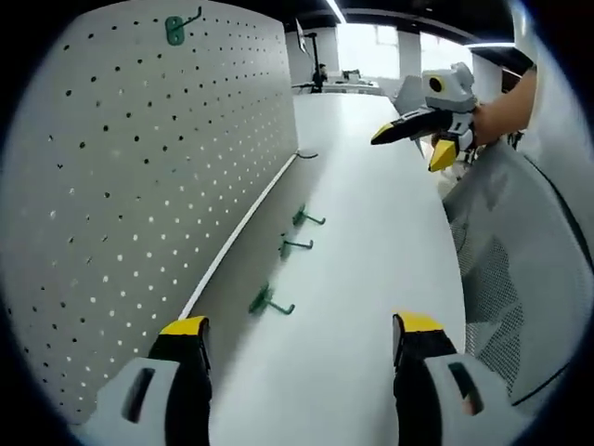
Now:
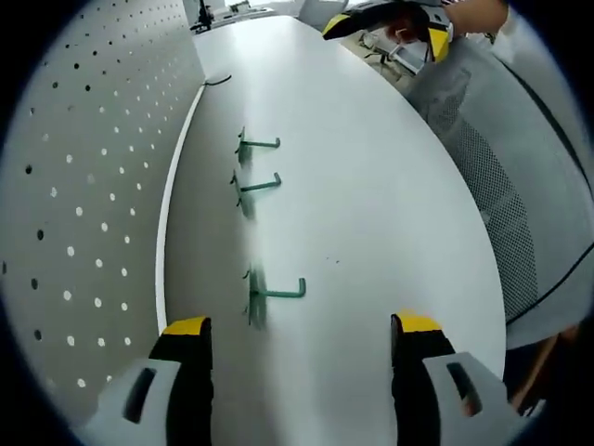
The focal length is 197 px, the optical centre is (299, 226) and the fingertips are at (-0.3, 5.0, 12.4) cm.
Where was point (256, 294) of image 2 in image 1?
[262, 299]
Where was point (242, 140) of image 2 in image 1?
[301, 212]
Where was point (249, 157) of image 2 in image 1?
[301, 224]
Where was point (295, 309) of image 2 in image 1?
[281, 320]
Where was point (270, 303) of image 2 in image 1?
[268, 308]
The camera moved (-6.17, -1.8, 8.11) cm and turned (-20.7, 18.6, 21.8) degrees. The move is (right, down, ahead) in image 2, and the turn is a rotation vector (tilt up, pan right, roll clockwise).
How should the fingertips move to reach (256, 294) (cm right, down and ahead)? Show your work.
Match in image 1: (262, 299)
Lens distortion: too large to triangulate
Estimated depth: about 14.2 cm
Right of the camera: about -3.3 cm
Down from the camera: about 5.2 cm
From the fingertips = (right, down, depth) - fingertips = (-3.3, 5.2, 14.2) - (-0.3, 5.0, 12.4) = (-3.0, 0.2, 1.8) cm
Is that point where the fingertips would close? no
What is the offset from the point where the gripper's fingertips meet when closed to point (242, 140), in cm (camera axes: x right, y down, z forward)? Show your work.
Match in image 1: (301, 212)
Lens distortion: too large to triangulate
Estimated depth: about 18.8 cm
Right of the camera: about -6.0 cm
Down from the camera: about -9.1 cm
From the fingertips = (right, down, depth) - fingertips = (-6.0, -9.1, 18.8) - (-0.3, 5.0, 12.4) = (-5.7, -14.1, 6.4) cm
Is that point where the fingertips would close? no
